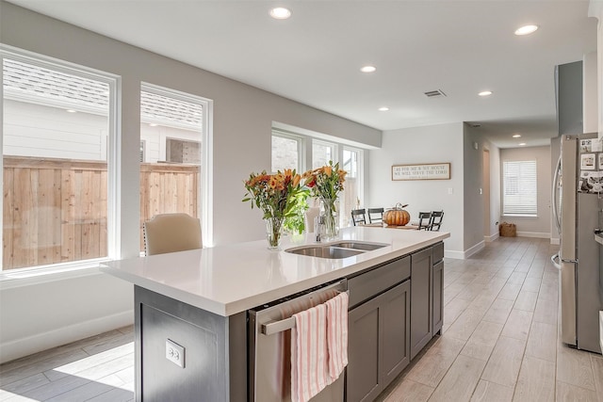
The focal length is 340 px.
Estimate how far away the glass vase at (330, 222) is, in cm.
232.2
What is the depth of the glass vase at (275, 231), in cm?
200.0
